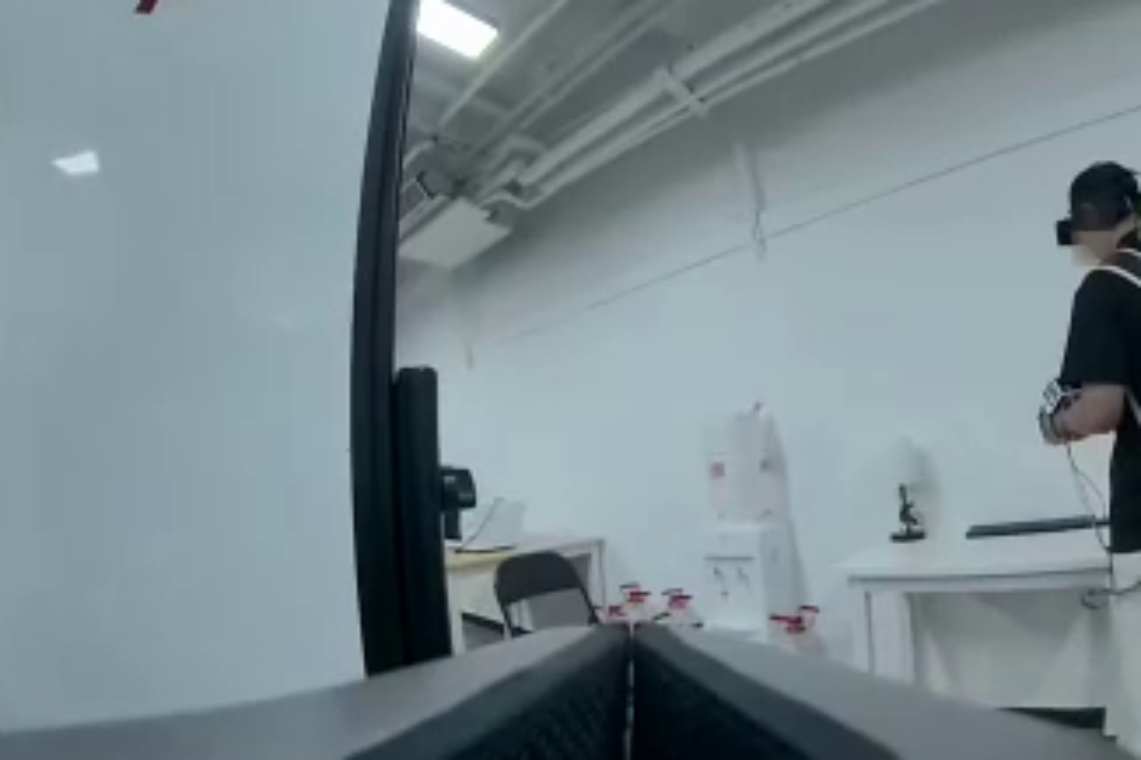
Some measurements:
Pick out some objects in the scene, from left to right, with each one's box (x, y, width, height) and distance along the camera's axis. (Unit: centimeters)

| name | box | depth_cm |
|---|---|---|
| black office chair | [494, 553, 101, 84] | 244.2 |
| white table | [844, 529, 266, 154] | 145.0 |

